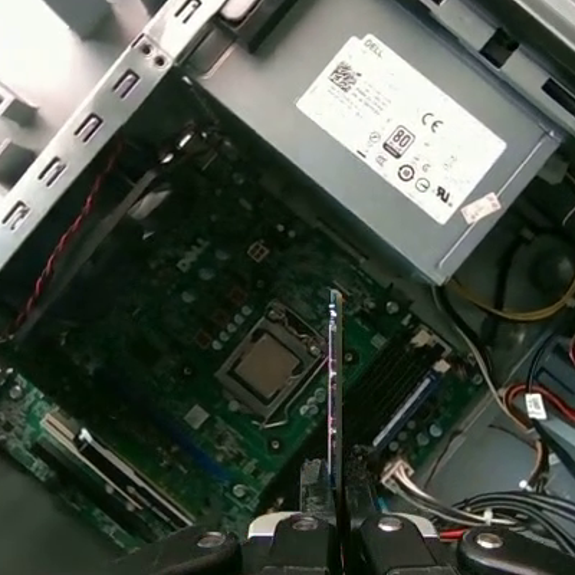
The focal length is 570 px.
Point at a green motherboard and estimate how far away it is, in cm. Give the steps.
Location: (166, 413)
Endpoints: (102, 529), (354, 255)
Size in the image = √((354 − 102)² + (529 − 255)²) = 372 px
Physical size ≈ 24.6 cm
Distance from the camera = focal length × physical size / size in the image = 570 × 24.6 / 372 = 37.7 cm
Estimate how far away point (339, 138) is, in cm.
23.2
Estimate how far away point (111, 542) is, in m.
0.374
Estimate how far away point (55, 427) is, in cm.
36.2
